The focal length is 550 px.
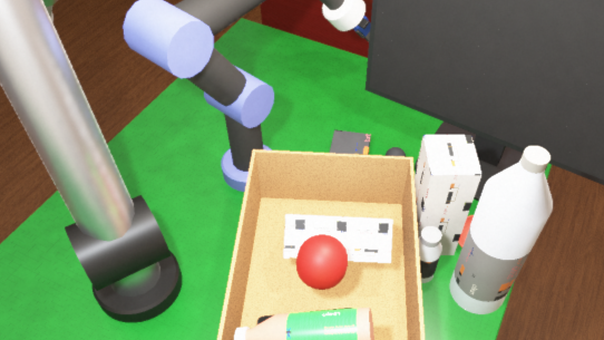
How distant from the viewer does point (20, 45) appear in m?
0.60

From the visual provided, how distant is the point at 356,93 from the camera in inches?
46.57

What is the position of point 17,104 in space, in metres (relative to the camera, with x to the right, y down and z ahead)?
(-0.310, -0.070, 0.635)

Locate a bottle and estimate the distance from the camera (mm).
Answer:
(503, 233), 678 mm

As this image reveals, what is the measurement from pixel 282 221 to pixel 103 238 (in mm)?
313

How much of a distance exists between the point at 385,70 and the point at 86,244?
584 millimetres

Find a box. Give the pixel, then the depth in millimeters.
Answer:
(446, 185), 768 millimeters

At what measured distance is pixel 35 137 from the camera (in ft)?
2.16

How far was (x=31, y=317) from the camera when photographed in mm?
849

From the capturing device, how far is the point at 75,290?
878 millimetres

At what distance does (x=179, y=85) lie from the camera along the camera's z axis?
120.7cm

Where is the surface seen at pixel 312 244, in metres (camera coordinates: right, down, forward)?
(0.015, 0.103, 0.753)

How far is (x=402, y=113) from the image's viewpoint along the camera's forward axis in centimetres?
113.8

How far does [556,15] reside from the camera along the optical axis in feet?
2.52

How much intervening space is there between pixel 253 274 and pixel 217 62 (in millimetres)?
333

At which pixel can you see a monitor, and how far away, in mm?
[536, 59], 828 mm
